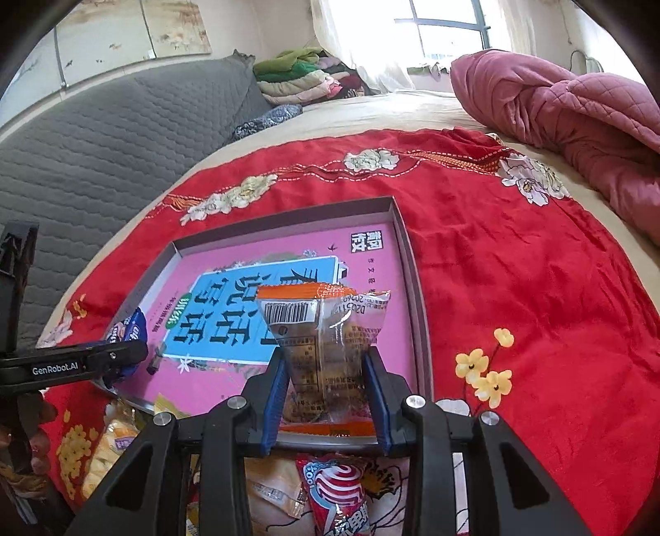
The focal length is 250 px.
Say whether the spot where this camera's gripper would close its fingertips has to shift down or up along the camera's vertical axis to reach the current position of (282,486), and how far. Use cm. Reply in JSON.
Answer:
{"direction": "down", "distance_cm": 6.3}

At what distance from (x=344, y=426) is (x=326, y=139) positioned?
22.87 inches

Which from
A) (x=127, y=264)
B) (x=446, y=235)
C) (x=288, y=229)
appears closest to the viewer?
(x=446, y=235)

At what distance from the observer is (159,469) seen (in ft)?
0.138

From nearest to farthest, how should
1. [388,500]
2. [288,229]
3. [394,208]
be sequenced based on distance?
[388,500] → [394,208] → [288,229]

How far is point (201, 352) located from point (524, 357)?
24.4 centimetres

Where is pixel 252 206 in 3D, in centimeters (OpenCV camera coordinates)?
(-11.2, -12.3, 35.6)

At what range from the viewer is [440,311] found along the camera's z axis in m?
0.167

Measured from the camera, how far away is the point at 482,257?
0.604ft

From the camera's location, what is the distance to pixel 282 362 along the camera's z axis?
4.04 inches

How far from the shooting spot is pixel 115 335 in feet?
0.520

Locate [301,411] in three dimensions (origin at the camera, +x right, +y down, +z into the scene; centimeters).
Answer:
(-1.2, 5.9, 11.2)

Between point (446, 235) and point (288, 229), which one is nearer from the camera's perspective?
point (446, 235)

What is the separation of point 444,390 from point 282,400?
9.5 centimetres

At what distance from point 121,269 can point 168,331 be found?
9.91 inches

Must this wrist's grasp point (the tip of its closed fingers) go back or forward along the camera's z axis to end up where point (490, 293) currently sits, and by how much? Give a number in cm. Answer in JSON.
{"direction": "forward", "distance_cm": 3.4}

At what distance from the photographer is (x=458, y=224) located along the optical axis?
21.8 centimetres

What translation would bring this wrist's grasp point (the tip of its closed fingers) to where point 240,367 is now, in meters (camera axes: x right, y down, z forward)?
(-0.064, 0.021, 0.042)

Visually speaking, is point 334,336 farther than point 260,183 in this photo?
No

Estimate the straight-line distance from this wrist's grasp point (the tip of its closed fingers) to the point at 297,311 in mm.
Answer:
42

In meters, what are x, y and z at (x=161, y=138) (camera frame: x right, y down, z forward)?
(-0.636, -0.576, 0.692)

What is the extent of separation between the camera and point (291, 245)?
269mm

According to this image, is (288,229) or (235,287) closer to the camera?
(235,287)

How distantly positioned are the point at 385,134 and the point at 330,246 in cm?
37.3

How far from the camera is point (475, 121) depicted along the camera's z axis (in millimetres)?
550

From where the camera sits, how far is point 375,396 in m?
0.085

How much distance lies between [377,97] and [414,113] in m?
0.655
